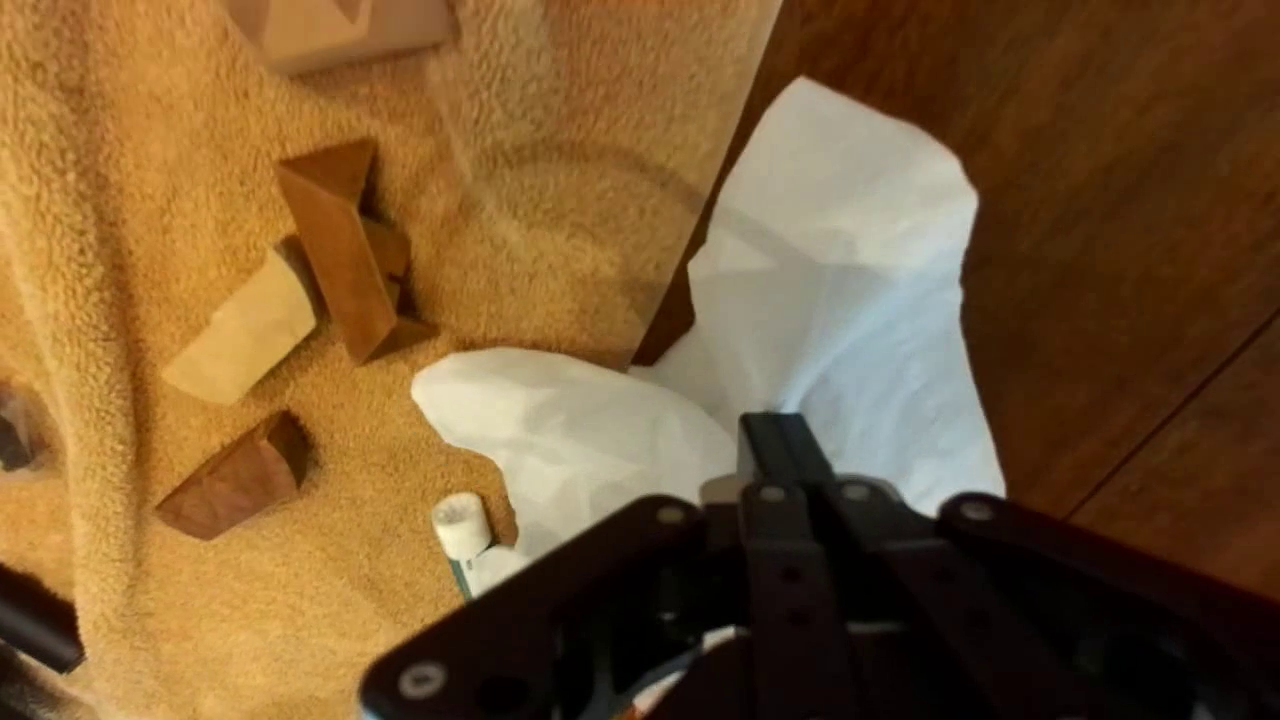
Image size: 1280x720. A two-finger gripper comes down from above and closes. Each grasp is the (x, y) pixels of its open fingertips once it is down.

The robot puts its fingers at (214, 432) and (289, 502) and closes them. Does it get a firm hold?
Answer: Yes

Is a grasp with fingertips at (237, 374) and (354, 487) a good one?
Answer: No

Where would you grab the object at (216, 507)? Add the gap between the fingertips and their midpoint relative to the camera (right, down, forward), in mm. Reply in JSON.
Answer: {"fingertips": [[206, 423], [298, 508]], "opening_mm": 47, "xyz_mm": [-150, 40, 283]}

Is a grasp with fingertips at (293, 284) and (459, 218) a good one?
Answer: Yes

